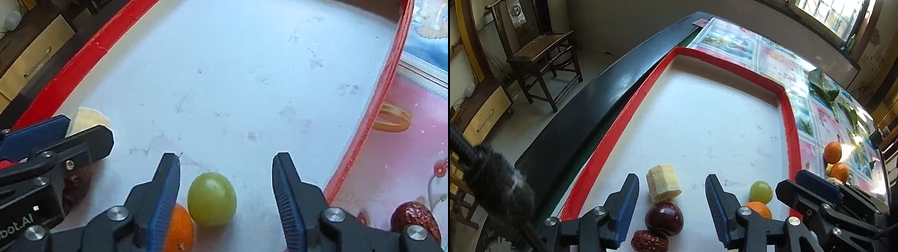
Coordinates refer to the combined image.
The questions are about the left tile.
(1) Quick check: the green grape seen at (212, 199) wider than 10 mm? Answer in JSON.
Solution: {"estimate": true}
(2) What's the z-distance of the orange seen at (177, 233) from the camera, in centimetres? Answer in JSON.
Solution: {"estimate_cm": 10.4}
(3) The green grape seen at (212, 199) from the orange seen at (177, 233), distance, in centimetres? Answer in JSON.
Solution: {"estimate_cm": 2.2}
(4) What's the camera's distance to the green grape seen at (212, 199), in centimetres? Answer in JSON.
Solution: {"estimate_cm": 11.7}
